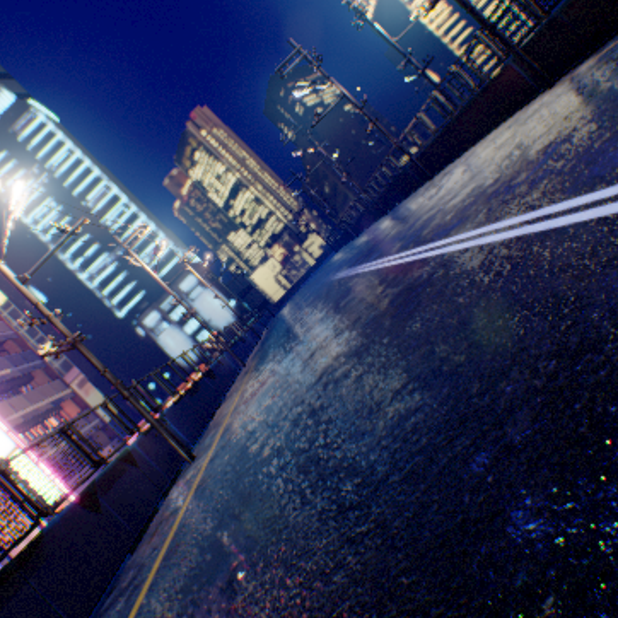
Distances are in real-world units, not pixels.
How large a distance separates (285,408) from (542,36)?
1189 centimetres

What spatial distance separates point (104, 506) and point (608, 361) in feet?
31.5

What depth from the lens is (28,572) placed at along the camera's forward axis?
739 centimetres

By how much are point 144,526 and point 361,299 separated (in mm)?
6055

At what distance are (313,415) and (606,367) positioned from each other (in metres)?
4.33

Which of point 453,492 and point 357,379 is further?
point 357,379

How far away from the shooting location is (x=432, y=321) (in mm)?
5478

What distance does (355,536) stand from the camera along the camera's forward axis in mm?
3180

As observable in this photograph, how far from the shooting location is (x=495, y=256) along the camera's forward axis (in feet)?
17.9

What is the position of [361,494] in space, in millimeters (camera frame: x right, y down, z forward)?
(322, 1161, 3587)

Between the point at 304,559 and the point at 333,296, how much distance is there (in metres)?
15.1

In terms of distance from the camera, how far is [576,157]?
19.7 ft

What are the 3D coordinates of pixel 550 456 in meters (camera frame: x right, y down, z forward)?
(0.98, 0.59, 2.33)

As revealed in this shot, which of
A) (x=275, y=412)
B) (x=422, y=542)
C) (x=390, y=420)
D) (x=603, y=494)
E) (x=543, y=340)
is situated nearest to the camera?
(x=603, y=494)

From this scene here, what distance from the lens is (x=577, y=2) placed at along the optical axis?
12.1 metres

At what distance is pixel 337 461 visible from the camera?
4.48 meters

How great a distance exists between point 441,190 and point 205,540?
1377 centimetres

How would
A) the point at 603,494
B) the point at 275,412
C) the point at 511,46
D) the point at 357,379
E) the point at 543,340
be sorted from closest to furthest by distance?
the point at 603,494 → the point at 543,340 → the point at 357,379 → the point at 275,412 → the point at 511,46

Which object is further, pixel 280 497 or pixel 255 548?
pixel 280 497

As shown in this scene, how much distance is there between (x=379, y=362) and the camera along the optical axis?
19.4 ft

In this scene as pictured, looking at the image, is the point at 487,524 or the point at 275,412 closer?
the point at 487,524

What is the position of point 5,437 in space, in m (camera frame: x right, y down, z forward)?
(-15.86, 6.66, 28.41)

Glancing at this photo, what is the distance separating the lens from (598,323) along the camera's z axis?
2846 millimetres
